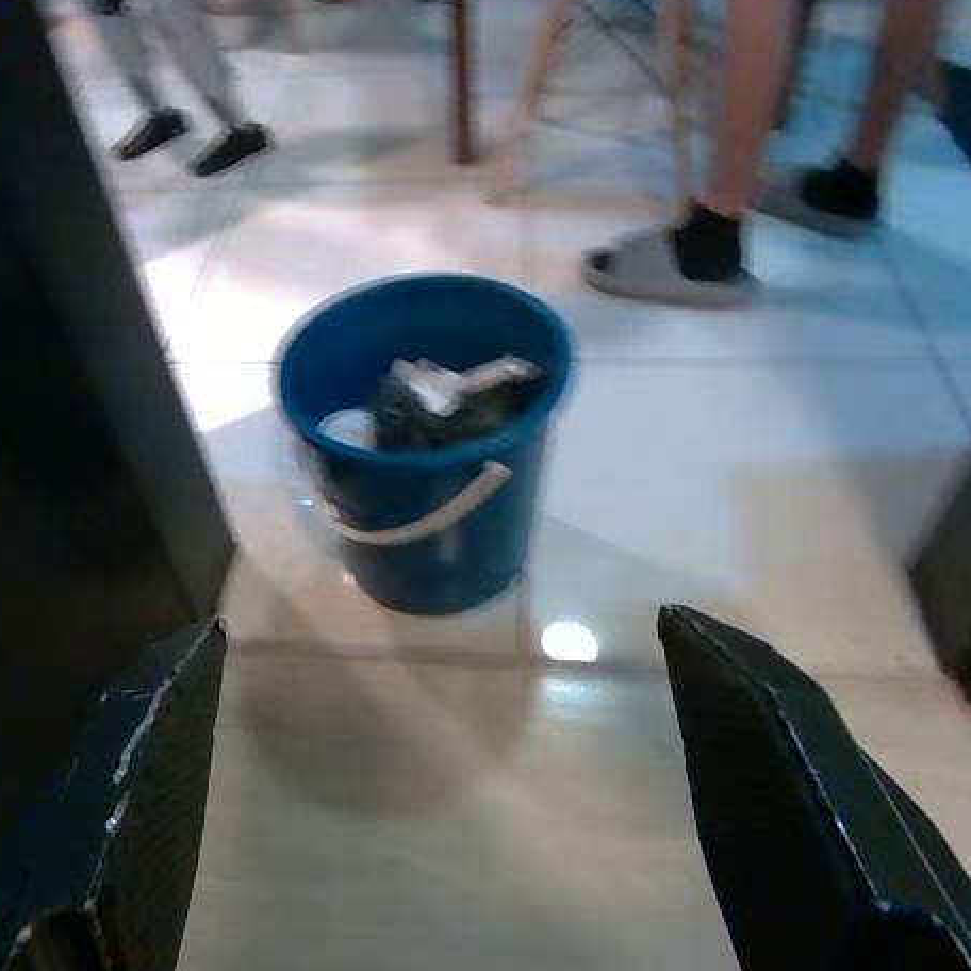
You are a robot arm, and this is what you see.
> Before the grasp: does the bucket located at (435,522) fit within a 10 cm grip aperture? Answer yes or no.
no
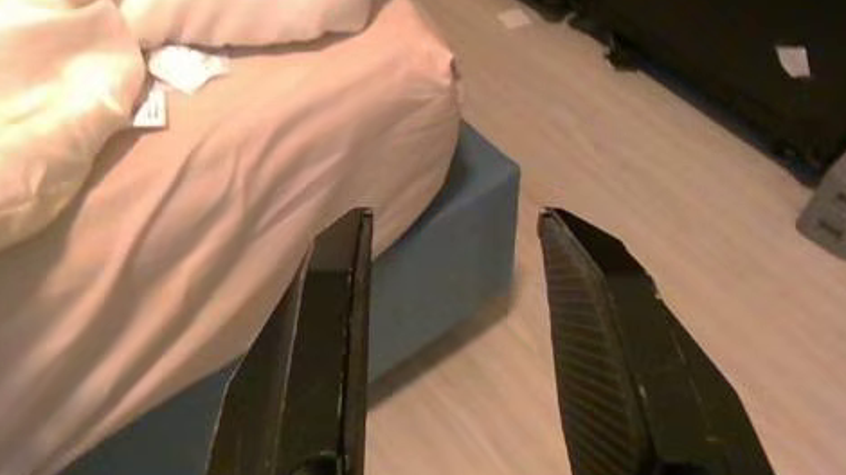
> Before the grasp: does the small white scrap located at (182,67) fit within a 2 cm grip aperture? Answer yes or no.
no
